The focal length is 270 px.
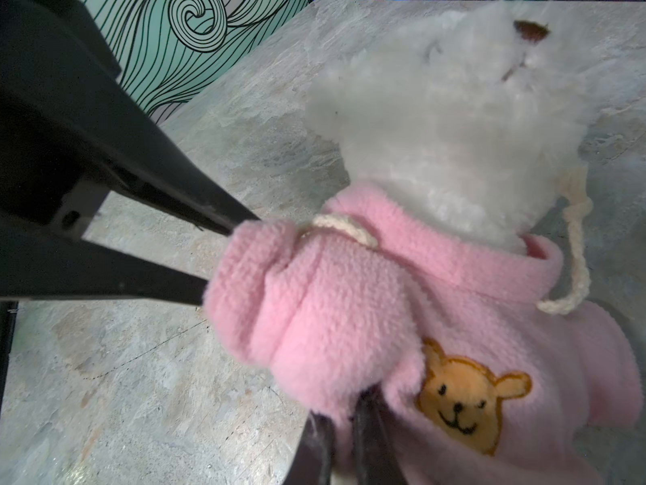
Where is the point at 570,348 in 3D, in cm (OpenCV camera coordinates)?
(8.9, 3.6, 9.2)

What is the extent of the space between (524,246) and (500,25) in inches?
3.00

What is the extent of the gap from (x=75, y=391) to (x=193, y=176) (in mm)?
314

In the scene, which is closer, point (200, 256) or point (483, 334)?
point (483, 334)

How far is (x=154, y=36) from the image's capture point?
535 millimetres

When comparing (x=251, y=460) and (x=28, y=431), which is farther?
(x=28, y=431)

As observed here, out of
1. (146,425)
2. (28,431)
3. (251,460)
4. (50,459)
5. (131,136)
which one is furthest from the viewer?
(28,431)

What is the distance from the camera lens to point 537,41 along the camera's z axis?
0.089 metres

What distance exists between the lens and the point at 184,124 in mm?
513

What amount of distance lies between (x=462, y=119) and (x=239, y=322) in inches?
4.00

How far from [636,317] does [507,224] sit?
0.108 metres

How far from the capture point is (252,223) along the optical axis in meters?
0.082

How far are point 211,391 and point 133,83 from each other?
0.590 m

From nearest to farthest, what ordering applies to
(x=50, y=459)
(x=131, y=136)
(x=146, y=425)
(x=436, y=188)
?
1. (x=131, y=136)
2. (x=436, y=188)
3. (x=146, y=425)
4. (x=50, y=459)

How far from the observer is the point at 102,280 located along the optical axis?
0.075m

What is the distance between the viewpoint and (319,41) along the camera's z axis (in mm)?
472

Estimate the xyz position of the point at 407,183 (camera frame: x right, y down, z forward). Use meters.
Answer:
(0.035, -0.022, 0.107)

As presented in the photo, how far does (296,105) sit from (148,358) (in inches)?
12.99

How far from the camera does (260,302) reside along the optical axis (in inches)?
3.00

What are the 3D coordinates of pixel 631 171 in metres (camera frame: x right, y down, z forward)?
(0.207, -0.045, 0.166)

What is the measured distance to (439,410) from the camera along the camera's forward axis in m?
0.080

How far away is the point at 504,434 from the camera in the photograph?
0.255 feet

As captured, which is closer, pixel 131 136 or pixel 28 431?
pixel 131 136
